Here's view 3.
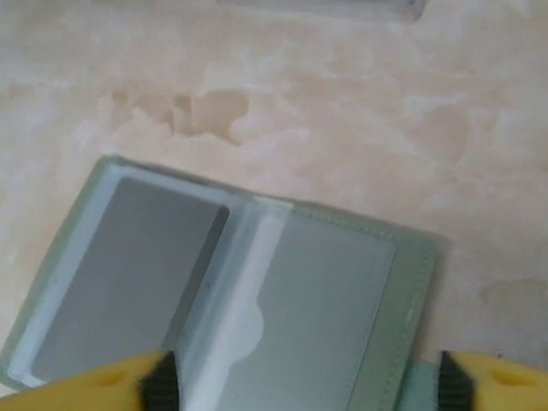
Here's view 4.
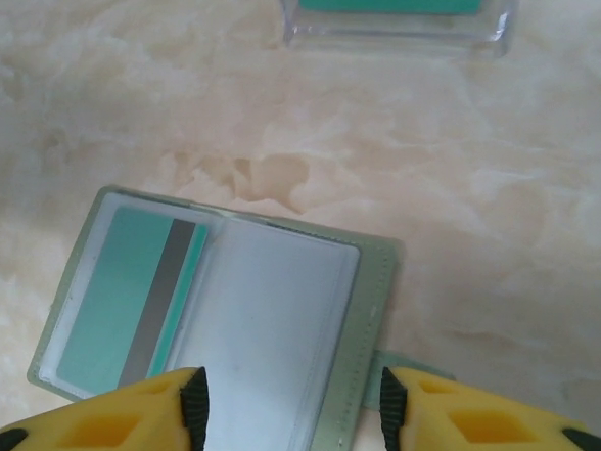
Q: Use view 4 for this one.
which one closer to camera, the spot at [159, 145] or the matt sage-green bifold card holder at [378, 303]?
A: the matt sage-green bifold card holder at [378, 303]
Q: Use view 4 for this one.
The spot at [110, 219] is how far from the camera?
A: 0.200 meters
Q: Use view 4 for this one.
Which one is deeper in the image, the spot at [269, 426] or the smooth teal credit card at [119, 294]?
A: the smooth teal credit card at [119, 294]
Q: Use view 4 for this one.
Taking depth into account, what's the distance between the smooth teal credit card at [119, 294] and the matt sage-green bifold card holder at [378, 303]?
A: 0.118 meters
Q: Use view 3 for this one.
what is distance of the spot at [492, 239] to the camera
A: 0.190 meters
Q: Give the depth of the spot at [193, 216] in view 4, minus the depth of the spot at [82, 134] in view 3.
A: -0.081 meters
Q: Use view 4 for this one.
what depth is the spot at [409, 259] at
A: 0.163 meters
